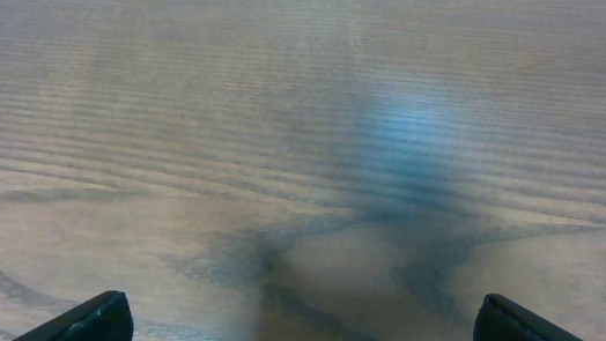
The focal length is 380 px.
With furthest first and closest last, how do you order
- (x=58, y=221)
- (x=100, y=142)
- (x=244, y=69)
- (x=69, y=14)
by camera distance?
(x=69, y=14) → (x=244, y=69) → (x=100, y=142) → (x=58, y=221)

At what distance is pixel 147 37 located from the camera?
267 millimetres

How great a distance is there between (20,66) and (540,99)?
13.61 inches

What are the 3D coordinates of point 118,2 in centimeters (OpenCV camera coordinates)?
(-14.0, -12.7, 28.4)

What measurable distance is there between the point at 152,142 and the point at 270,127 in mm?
72

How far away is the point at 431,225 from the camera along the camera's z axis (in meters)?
0.198

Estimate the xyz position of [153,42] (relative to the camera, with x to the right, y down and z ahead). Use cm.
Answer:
(-10.6, -9.0, 26.5)

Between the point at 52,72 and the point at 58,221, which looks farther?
the point at 52,72

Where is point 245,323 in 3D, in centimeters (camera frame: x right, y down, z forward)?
(-2.8, 7.4, 18.1)

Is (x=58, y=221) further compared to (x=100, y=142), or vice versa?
(x=100, y=142)

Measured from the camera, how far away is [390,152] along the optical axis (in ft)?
0.718

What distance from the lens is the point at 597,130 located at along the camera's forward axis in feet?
0.723

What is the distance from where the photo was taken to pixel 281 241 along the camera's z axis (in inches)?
7.80

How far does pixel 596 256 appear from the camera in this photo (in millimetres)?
188

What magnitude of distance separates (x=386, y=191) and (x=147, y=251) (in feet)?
0.438

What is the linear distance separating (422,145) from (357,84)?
0.057 metres

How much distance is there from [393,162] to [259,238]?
0.286 ft

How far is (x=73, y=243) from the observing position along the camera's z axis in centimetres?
20.2

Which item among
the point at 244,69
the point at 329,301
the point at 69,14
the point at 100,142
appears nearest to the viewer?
the point at 329,301

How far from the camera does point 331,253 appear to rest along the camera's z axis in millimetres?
194

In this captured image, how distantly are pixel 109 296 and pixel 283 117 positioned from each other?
16.2 centimetres

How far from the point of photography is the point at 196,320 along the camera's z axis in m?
0.182
